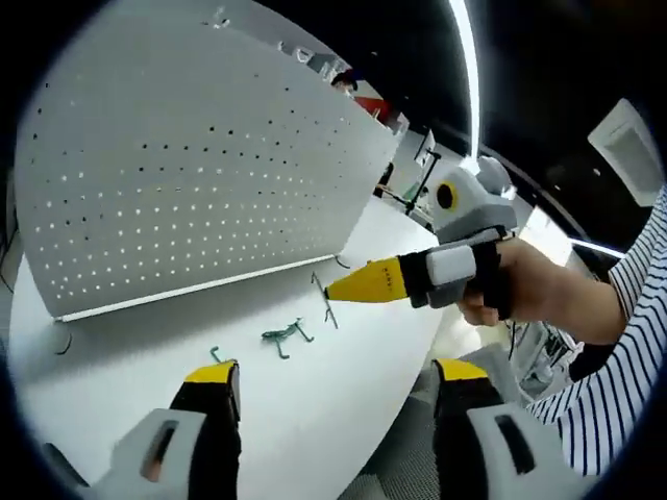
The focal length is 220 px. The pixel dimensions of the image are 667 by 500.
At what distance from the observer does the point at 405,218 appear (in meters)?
1.845

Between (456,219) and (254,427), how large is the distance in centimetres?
31.0

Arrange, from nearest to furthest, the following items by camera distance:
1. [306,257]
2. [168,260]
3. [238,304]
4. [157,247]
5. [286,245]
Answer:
1. [157,247]
2. [168,260]
3. [238,304]
4. [286,245]
5. [306,257]

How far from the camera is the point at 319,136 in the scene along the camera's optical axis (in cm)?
31.6

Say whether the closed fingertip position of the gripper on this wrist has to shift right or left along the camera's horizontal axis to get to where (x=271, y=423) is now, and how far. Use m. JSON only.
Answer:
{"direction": "left", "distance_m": 0.075}

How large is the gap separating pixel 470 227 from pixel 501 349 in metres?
0.295

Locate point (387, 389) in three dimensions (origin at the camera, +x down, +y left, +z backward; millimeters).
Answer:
(222, -91, -326)

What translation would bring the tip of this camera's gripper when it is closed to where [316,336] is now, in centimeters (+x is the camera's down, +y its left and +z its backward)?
(8.3, 2.9, -24.3)

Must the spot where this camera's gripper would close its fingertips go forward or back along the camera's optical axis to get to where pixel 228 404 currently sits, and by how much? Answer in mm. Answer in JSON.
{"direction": "back", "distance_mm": 57}

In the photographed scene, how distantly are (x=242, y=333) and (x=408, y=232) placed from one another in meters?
1.271

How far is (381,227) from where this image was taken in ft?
3.828

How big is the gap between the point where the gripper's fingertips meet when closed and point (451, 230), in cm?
14.3

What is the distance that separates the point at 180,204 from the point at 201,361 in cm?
20.5

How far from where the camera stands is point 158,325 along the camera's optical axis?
232 mm

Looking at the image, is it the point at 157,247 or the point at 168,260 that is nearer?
the point at 157,247

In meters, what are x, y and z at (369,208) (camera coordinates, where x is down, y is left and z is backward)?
(-0.343, -0.235, -1.430)

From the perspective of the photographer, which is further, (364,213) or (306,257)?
(364,213)

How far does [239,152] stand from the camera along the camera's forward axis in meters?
0.239

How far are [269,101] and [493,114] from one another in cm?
400.7

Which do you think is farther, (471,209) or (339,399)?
(339,399)

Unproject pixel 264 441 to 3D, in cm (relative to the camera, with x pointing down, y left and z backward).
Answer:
(21.3, 8.2, -18.4)

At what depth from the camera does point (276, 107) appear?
0.229 m

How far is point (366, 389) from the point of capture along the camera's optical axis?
313mm

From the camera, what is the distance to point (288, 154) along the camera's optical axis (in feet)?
0.980

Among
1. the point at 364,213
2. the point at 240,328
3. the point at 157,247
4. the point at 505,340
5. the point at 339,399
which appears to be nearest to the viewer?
the point at 157,247

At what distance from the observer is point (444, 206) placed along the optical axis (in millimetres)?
177

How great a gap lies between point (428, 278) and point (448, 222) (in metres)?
0.080
